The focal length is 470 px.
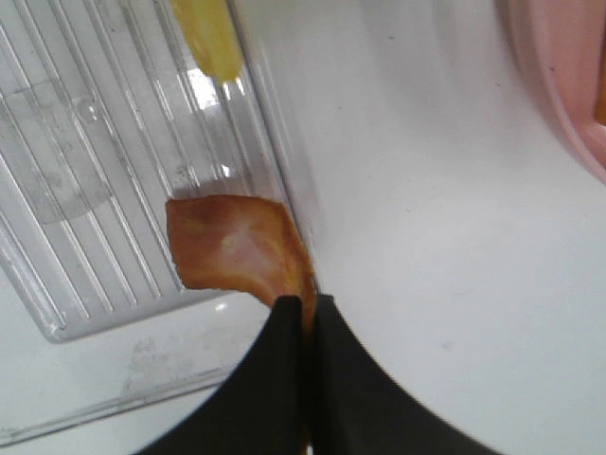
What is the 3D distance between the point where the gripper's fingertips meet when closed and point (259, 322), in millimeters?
99

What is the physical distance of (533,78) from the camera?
17.4cm

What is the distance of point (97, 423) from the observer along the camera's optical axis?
0.229 metres

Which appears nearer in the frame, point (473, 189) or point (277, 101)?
point (277, 101)

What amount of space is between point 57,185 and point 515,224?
0.193 m

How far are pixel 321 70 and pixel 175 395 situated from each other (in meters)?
0.129

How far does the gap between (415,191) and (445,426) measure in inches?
5.56

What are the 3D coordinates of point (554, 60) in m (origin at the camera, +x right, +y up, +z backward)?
(0.094, 0.054, -0.175)

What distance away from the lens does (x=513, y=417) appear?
251 millimetres

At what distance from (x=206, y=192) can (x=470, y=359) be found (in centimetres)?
15.4

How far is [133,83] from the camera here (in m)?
0.173

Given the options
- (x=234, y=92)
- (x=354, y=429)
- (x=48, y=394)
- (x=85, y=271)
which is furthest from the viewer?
(x=48, y=394)

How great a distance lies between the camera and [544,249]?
0.704 ft

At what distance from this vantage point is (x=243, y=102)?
0.178 metres

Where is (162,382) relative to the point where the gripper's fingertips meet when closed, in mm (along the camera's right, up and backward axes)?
(-50, -32, -49)

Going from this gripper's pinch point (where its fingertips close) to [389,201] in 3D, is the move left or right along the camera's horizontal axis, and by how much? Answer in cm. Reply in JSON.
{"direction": "right", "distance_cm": 3.8}

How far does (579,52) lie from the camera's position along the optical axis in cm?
17.5

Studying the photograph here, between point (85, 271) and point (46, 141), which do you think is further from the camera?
point (85, 271)

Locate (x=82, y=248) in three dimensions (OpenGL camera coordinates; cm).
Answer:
(-9.0, -1.7, -19.5)

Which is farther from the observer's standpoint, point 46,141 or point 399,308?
point 399,308

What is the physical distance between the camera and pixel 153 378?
173mm

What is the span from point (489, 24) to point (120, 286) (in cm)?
18.2

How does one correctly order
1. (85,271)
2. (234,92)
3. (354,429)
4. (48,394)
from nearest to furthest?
(354,429) → (234,92) → (85,271) → (48,394)

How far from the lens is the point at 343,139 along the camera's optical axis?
188 mm

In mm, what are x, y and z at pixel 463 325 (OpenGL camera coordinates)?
(78, -57, -227)

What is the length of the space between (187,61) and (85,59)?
0.116 feet

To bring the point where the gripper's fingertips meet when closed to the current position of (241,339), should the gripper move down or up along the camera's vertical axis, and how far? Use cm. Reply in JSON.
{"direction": "down", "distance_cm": 1.9}
